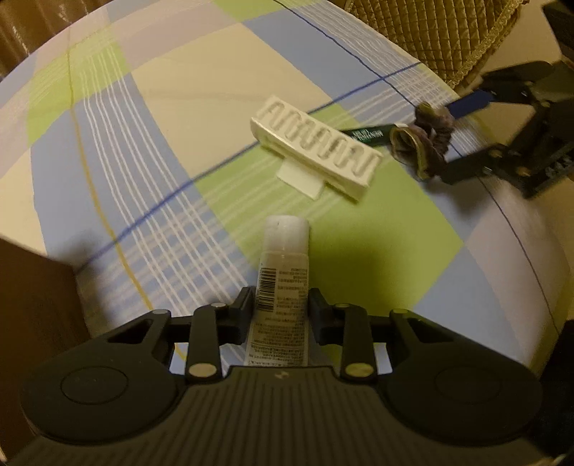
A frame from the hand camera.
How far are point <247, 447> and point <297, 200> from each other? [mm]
About 164mm
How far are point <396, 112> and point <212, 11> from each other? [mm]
About 272mm
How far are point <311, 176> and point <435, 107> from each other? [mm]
About 184mm
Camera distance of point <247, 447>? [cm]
About 3.6cm
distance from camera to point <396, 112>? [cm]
About 22.5cm
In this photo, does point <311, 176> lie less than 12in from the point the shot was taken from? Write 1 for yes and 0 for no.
1
